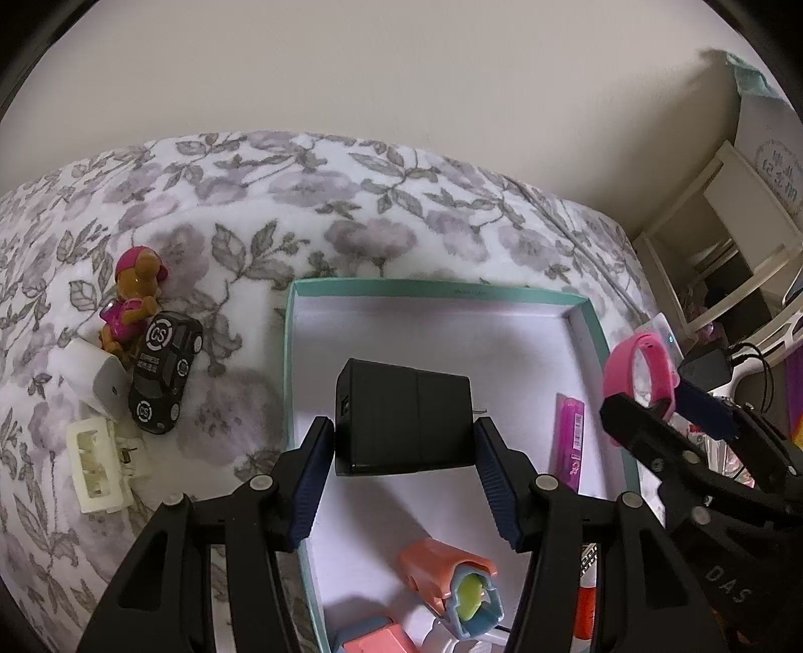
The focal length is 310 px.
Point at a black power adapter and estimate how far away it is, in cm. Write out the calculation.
Pixel: (402, 420)
Edges: (405, 366), (405, 473)
Size in pixels = 473 - 366 = 107 px
Real size ~ 3.8 cm
Distance from the camera = focal length * real size / size in pixels = 310 * 3.8 / 107 = 11.0 cm
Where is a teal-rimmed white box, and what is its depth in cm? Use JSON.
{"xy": [289, 352], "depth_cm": 15.1}
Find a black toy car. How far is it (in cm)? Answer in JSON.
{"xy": [166, 369], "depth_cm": 13.0}
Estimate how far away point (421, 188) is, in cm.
27.0
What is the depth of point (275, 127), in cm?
26.4
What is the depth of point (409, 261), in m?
0.23
